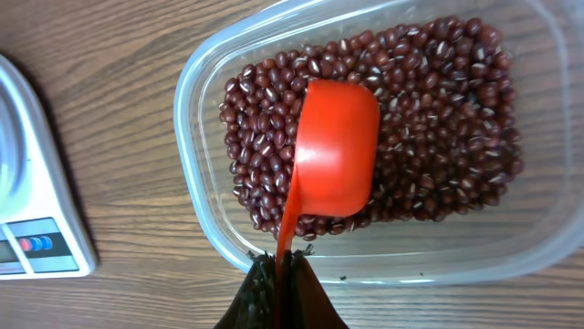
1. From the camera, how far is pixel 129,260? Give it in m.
0.264 m
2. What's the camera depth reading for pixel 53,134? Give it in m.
0.260 m
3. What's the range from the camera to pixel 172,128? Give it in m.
0.223 m
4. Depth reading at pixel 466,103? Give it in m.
0.129 m
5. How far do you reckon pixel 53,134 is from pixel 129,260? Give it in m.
0.130 m
